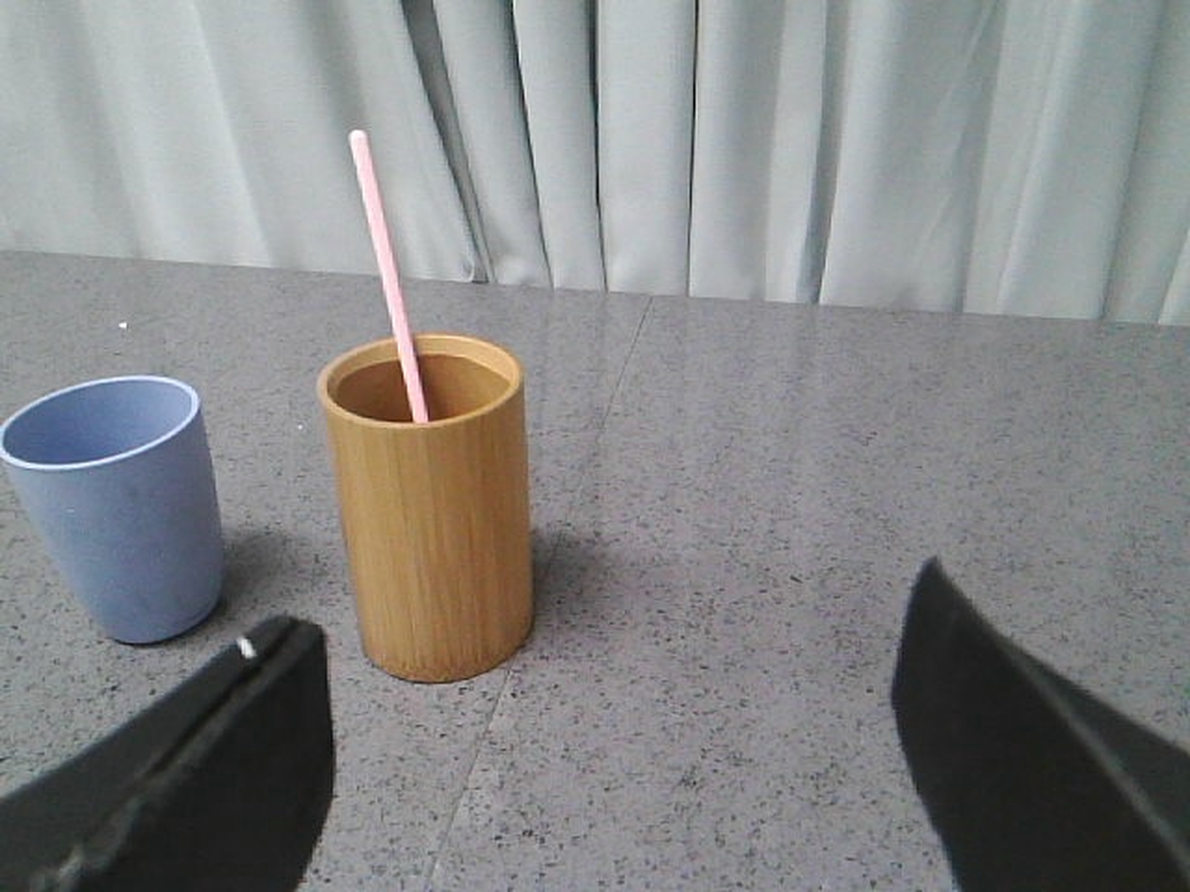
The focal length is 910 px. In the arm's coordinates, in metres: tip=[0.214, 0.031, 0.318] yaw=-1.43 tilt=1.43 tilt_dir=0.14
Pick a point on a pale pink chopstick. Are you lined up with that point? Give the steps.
Pale pink chopstick: pixel (361, 153)
Where the gripper would land if lowered vertically: below the picture
Error right in the picture ≈ -0.099 m
Error up in the picture ≈ 0.302 m
Picture right, in the arm's axes = (cos(yaw), sin(yaw)) = (cos(-1.43), sin(-1.43)) = (0.140, -0.990)
Picture up, in the arm's axes = (-sin(yaw), cos(yaw)) = (0.990, 0.140)
Move = error right × picture right + error up × picture up = -0.099 × (0.140, -0.990) + 0.302 × (0.990, 0.140) = (0.285, 0.140) m
Goal = tip + move = (0.214, 0.031) + (0.285, 0.140) = (0.499, 0.171) m
Length of the move = √(0.285² + 0.140²) = 0.318 m
Lined up (within 0.02 m)? 0.318 ≥ 0.02, so no
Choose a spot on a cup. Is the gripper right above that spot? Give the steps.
Cup: pixel (93, 441)
Where the gripper would land if lowered vertically: below the picture
Error right in the picture ≈ -0.234 m
Error up in the picture ≈ 0.276 m
Picture right, in the arm's axes = (cos(yaw), sin(yaw)) = (cos(-1.43), sin(-1.43)) = (0.140, -0.990)
Picture up, in the arm's axes = (-sin(yaw), cos(yaw)) = (0.990, 0.140)
Move = error right × picture right + error up × picture up = -0.234 × (0.140, -0.990) + 0.276 × (0.990, 0.140) = (0.240, 0.270) m
Goal = tip + move = (0.214, 0.031) + (0.240, 0.270) = (0.454, 0.301) m
Length of the move = √(0.240² + 0.270²) = 0.361 m
Lined up (within 0.02 m)? 0.361 ≥ 0.02, so no
